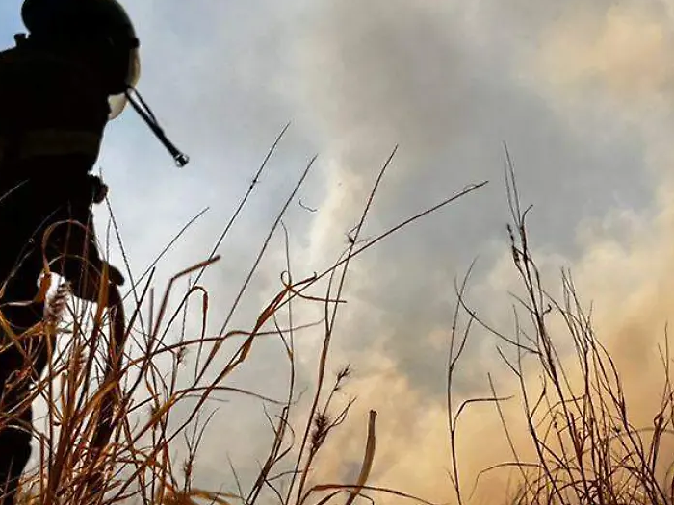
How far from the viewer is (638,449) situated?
218cm

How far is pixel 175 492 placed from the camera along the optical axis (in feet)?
5.84

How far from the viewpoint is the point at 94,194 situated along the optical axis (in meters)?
2.19

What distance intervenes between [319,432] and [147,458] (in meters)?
0.23

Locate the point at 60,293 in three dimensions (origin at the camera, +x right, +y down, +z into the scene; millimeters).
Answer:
(-369, 56, 1654)

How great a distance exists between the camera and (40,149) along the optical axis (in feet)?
12.7

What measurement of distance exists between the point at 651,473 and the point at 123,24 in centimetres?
294

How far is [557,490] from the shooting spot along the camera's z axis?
2.25 meters

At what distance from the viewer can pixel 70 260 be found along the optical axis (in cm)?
348

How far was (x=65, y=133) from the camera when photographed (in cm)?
390

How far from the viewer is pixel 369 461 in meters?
1.62

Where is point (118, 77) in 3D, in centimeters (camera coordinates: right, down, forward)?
(-78, -62, 445)

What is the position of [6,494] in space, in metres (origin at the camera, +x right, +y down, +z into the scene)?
(-0.49, 0.36, 1.81)

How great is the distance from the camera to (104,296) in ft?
4.78
